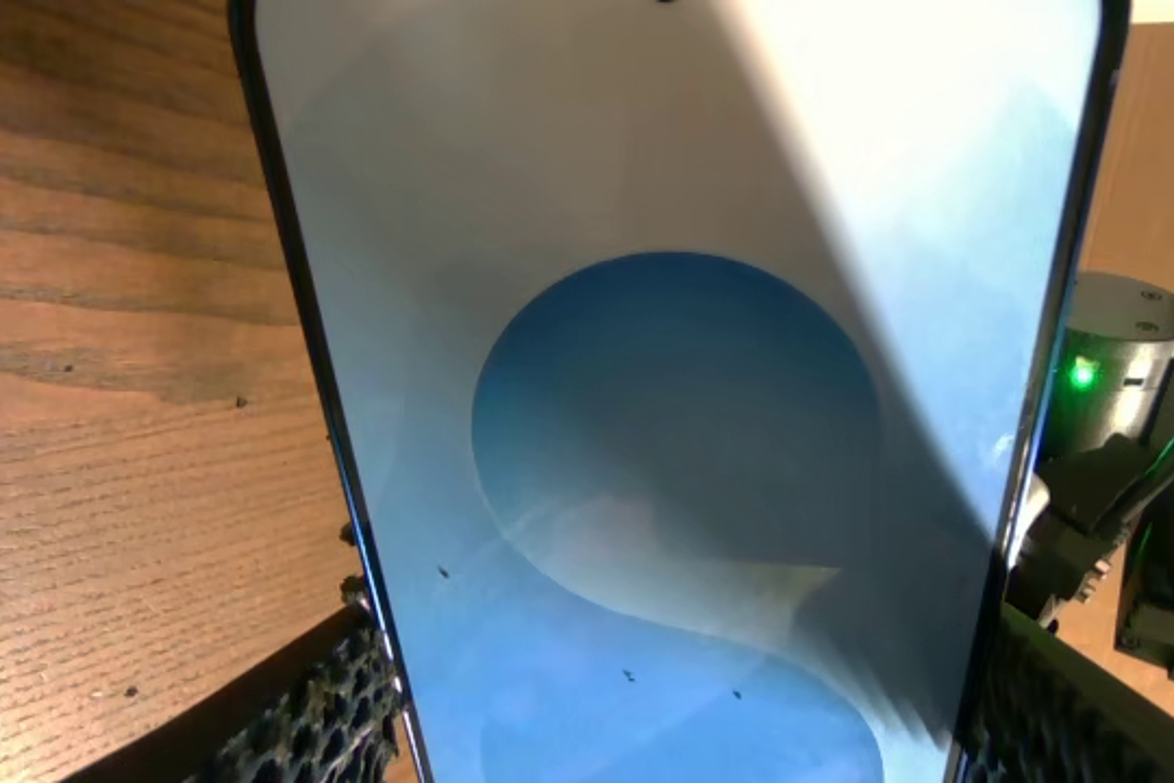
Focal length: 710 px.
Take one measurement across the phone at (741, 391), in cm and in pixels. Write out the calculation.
True size ~ 7.4 cm
Opposite edges: (320, 391), (1044, 391)
Size in pixels = 1044 - 320 = 724 px
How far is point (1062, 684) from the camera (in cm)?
7.2
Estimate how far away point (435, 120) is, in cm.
6.2
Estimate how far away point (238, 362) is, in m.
0.188
